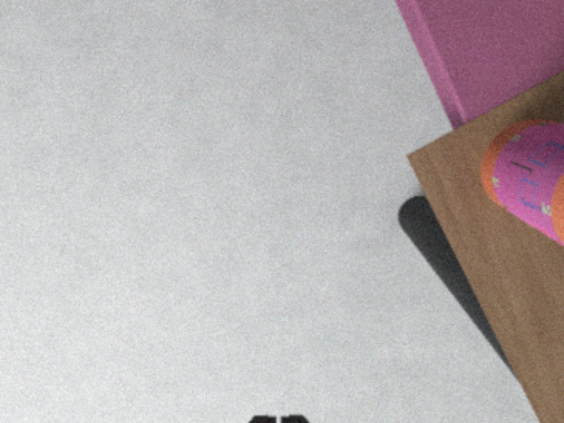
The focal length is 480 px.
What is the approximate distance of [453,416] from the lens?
1201 mm

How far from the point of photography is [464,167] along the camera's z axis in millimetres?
254

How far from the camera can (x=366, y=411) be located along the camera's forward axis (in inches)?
47.06

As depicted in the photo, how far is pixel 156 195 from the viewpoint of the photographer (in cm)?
103.2
